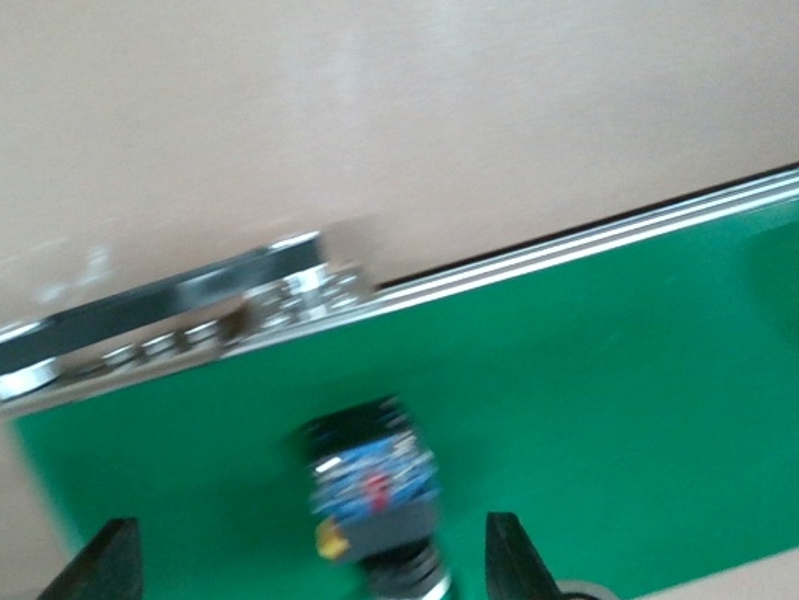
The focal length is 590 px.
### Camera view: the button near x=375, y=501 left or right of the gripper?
Right.

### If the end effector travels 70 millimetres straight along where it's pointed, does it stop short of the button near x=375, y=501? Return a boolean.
False

